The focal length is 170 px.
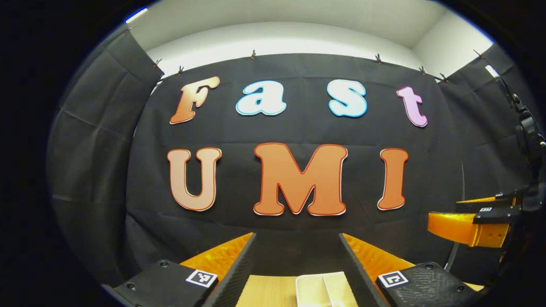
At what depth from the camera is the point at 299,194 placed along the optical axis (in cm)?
63.9

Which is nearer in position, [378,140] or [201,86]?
[378,140]

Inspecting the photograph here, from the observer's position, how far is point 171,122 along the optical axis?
80.5 centimetres

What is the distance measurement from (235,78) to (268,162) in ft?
1.787

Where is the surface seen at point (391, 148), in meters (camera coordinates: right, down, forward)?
(0.530, -0.037, 0.624)

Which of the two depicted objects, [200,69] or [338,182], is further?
[200,69]

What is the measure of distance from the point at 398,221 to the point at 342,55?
1.050 m

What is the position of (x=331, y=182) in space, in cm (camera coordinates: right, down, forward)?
(23.1, 13.2, 63.2)

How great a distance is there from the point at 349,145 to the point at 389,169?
0.223 meters

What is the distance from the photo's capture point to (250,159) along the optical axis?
2.294 feet

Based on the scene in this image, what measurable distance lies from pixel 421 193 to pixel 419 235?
27.2cm

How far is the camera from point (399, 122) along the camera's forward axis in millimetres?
648

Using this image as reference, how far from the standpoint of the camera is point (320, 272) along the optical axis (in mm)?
598

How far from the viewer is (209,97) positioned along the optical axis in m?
0.801

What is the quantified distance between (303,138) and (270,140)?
0.139 m

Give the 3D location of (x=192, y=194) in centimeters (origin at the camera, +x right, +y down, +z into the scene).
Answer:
(-38.4, 20.7, 70.9)

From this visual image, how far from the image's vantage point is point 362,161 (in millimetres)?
630

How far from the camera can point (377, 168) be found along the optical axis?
0.619 m

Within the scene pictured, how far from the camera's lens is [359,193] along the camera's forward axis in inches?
23.81

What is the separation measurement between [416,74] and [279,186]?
119.4 cm

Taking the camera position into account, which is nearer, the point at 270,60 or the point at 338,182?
the point at 338,182
